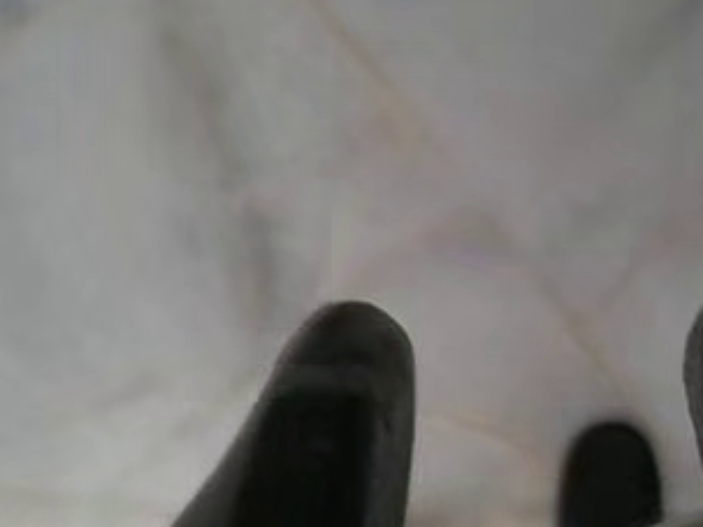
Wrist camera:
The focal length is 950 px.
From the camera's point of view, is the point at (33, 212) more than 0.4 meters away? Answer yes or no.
yes
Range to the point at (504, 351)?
Around 0.635 meters.
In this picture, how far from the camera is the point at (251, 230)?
About 0.679 meters from the camera.
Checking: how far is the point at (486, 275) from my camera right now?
Roughly 0.641 meters from the viewpoint.
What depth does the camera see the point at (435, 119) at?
The camera is 0.654 meters from the point at (435, 119).
